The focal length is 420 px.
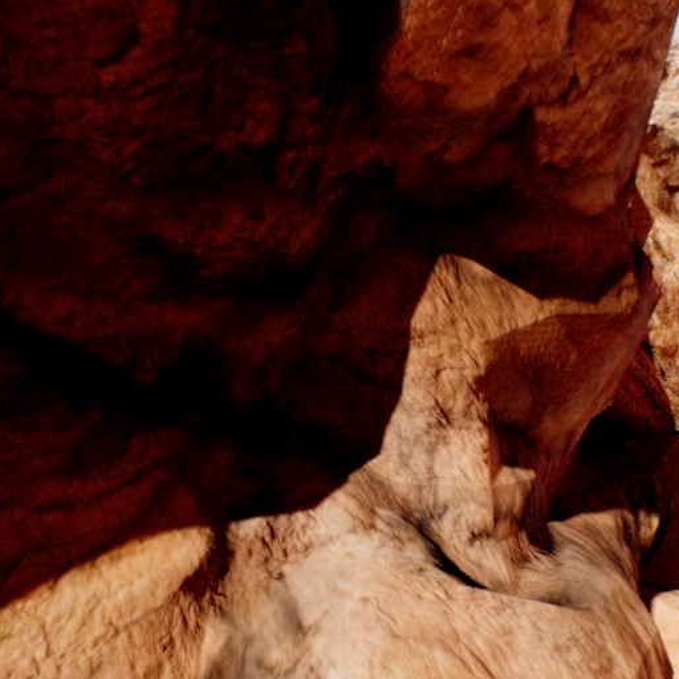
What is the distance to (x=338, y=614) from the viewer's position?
2.23 metres

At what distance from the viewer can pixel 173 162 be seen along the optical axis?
3.10 meters

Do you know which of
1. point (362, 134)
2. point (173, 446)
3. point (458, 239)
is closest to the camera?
point (173, 446)

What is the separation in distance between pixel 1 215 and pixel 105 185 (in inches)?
25.3

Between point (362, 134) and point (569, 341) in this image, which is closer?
point (362, 134)

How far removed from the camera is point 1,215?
281cm

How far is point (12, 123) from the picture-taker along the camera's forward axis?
8.96 feet

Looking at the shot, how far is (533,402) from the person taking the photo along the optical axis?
3.96 metres

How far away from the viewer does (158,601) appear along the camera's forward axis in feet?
7.19

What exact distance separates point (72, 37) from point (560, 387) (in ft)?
15.2

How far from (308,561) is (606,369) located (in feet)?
12.4

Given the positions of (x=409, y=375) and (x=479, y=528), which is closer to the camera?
(x=479, y=528)

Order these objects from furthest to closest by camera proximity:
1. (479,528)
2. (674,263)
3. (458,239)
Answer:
(674,263) > (458,239) > (479,528)

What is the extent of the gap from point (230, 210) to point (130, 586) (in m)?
2.54

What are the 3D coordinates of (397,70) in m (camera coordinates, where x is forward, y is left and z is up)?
(3.35, -0.44, 2.01)

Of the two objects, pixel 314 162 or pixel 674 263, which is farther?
pixel 674 263

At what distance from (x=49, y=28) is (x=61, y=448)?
7.98ft

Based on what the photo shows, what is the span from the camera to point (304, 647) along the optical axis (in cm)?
215

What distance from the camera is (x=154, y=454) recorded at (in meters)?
2.45

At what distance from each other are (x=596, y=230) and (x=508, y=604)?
12.1ft

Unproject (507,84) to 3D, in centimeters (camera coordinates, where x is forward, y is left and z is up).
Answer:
(341, -131, 197)

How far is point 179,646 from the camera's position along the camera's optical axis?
2.13 metres

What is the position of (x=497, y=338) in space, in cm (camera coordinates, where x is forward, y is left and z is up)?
(360, -136, -1)
